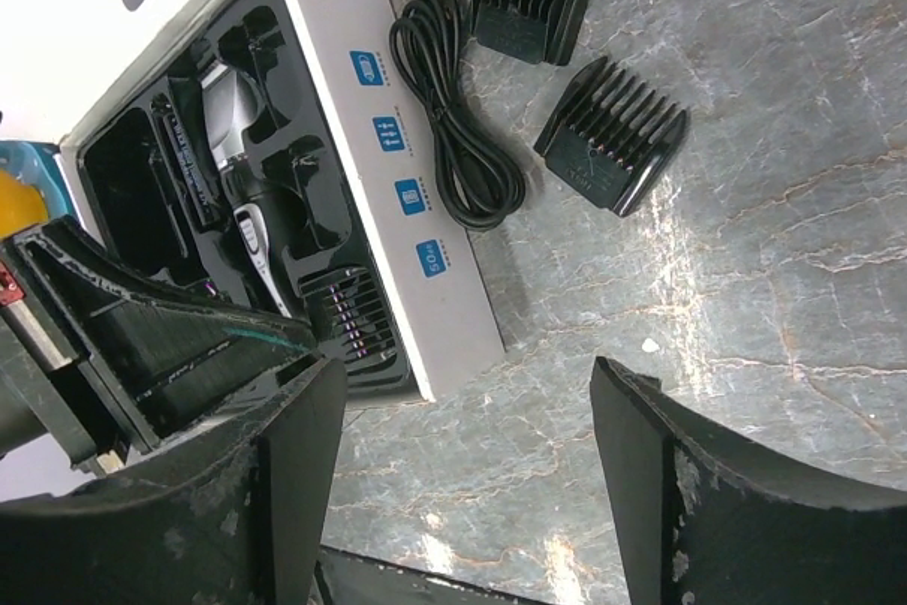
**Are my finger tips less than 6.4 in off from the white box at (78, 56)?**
No

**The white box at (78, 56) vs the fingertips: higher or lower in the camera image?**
Higher

